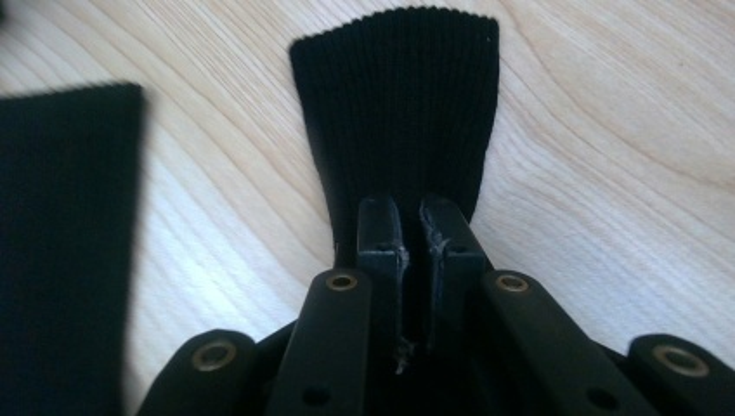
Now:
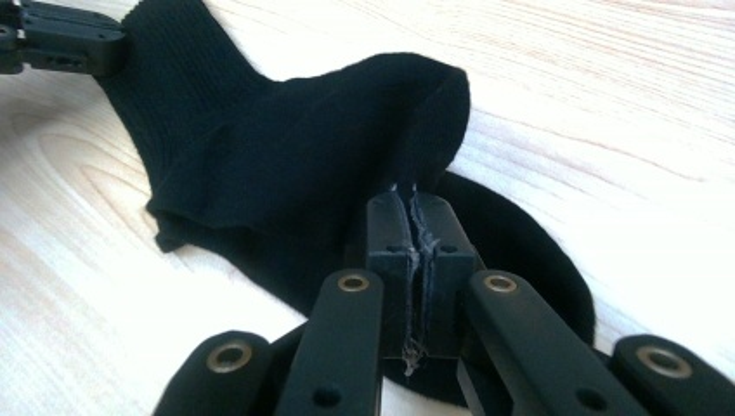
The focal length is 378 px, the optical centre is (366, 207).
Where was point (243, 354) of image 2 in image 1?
on the gripper
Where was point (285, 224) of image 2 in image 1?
out of view
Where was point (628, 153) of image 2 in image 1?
out of view
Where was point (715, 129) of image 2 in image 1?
out of view
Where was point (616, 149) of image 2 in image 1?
out of view
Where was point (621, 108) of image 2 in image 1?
out of view
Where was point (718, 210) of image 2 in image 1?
out of view
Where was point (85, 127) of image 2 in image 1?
out of view
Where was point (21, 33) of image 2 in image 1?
out of view
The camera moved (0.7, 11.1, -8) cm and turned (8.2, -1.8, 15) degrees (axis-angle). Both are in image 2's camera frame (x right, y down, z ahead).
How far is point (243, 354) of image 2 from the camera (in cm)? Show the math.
Same point in image 1: it moves with the camera, so can't triangulate
Depth ≈ 5.8 cm
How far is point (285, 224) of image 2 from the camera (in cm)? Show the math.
Same point in image 1: out of view, so can't triangulate
Depth ≈ 15.6 cm
